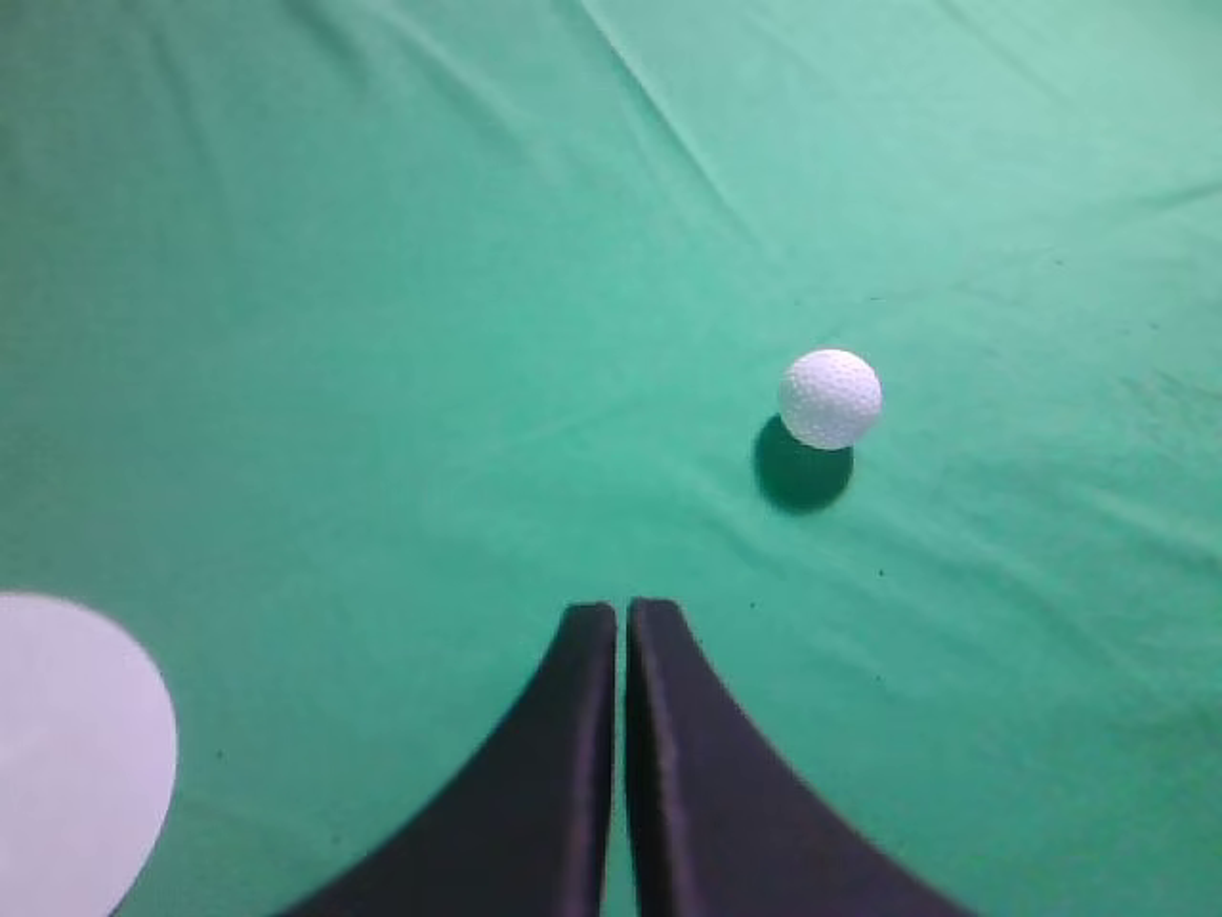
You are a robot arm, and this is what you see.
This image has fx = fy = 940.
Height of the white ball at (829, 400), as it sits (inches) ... 1.7
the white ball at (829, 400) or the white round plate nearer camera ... white round plate
